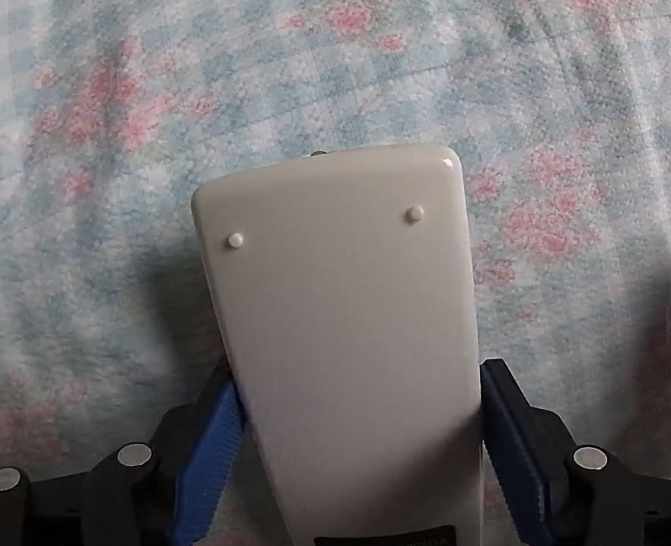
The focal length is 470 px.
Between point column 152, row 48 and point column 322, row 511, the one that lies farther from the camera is point column 152, row 48.
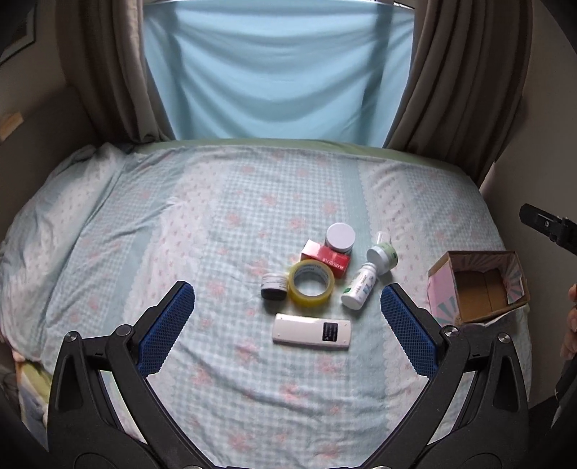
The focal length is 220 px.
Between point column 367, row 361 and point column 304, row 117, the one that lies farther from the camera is point column 304, row 117.
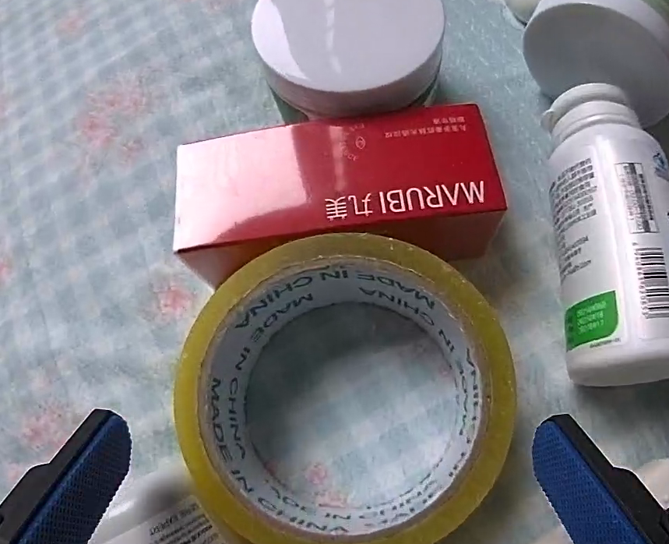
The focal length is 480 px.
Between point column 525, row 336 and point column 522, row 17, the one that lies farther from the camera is point column 522, row 17.
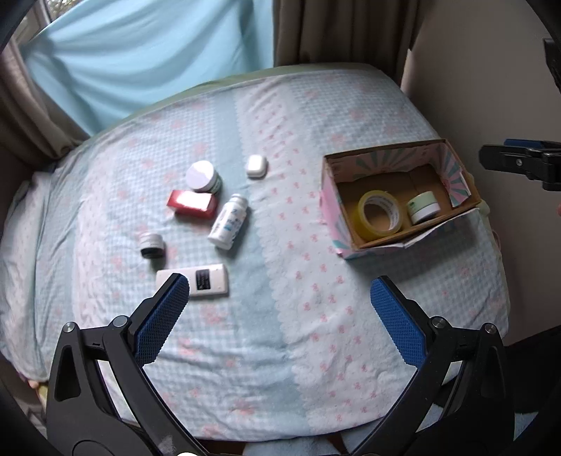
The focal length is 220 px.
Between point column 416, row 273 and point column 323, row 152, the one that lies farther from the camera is point column 323, row 152.
